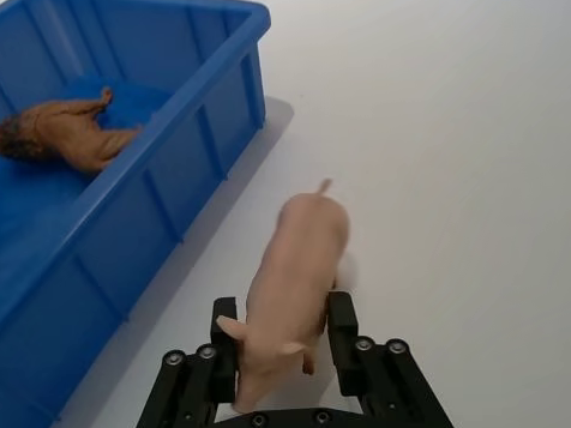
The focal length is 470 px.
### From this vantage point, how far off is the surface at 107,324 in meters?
approximately 0.204 meters

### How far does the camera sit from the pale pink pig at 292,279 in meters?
approximately 0.171 meters

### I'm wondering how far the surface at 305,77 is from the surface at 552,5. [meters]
approximately 0.195 meters

